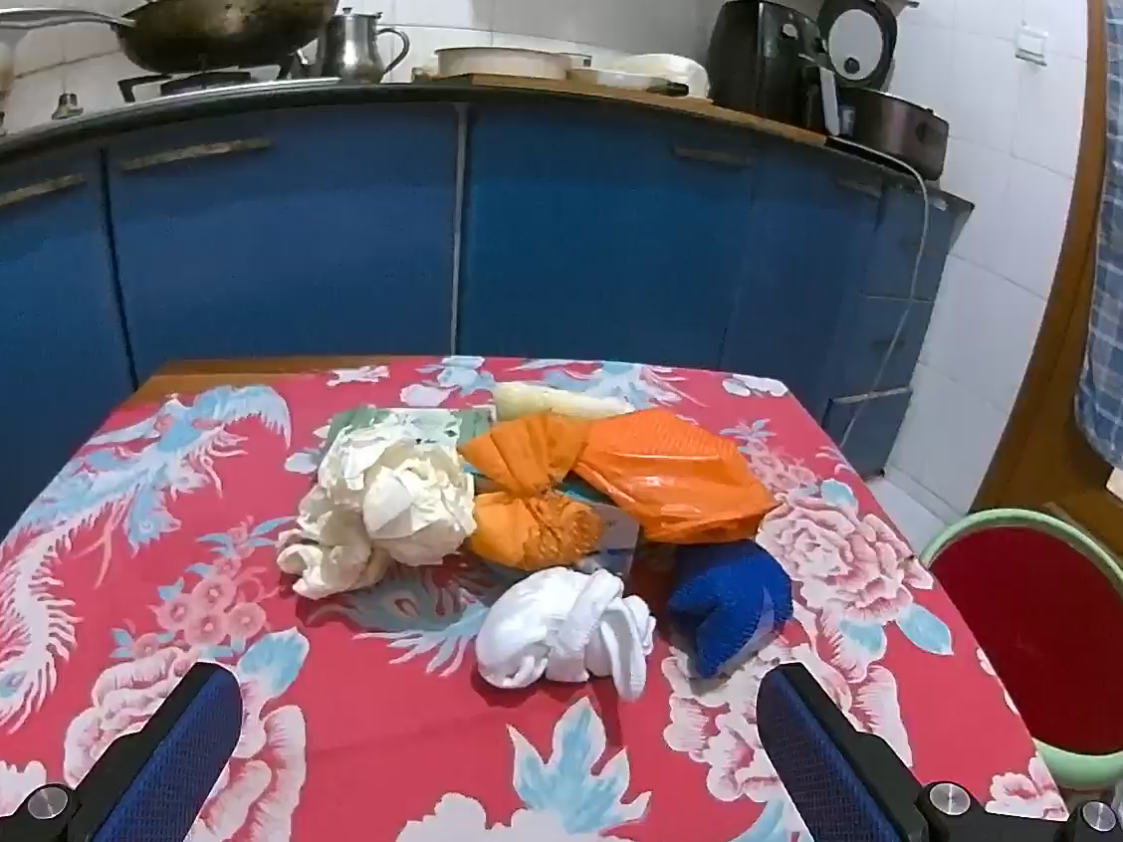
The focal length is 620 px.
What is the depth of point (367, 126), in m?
0.55
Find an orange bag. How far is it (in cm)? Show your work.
Pixel: (675, 476)
Edges: (585, 441), (759, 523)
Size in the image = sqrt((759 - 585)^2 + (523 - 441)^2) = 192 px
Actual size: about 8.6 cm
Distance = focal length * actual size / size in the image = 620 * 8.6 / 192 = 27.8 cm
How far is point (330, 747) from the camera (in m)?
0.22
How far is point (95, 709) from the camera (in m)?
0.21
